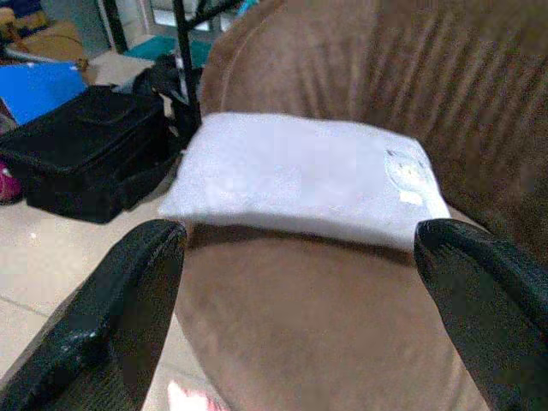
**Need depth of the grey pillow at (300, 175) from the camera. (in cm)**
Around 49.5 centimeters.

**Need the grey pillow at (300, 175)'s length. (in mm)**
Somewhere around 384 millimeters.

